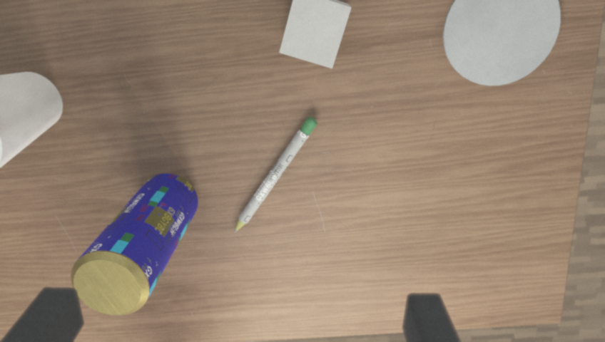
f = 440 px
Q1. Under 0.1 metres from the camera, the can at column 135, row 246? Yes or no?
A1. No.

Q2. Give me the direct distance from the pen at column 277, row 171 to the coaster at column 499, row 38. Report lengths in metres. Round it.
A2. Around 0.21 metres.

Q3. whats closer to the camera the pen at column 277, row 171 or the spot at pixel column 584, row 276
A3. The pen at column 277, row 171.

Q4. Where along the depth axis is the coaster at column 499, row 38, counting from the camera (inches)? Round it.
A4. Around 13 inches.

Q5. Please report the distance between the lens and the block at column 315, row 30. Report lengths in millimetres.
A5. Around 306 millimetres.

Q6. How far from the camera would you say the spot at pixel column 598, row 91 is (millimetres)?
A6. Around 1039 millimetres.

